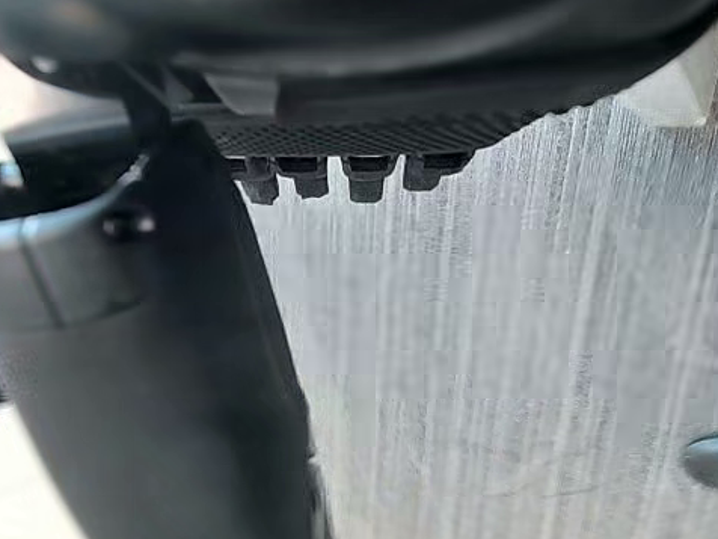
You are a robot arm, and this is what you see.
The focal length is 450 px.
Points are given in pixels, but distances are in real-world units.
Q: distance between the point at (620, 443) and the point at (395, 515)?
45.8 centimeters.
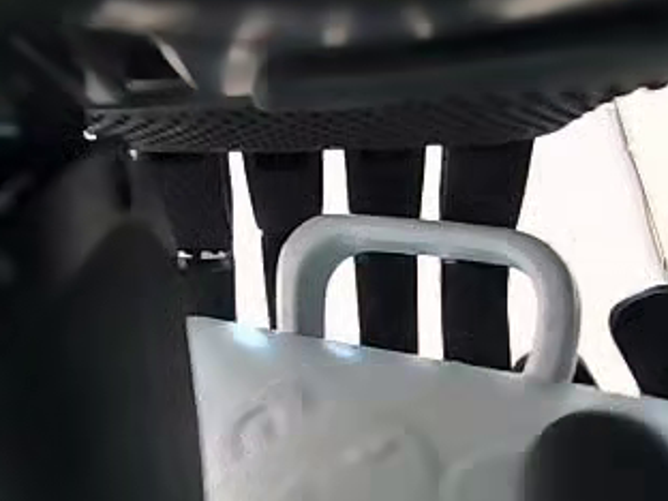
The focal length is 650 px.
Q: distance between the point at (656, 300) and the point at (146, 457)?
15.5 centimeters.
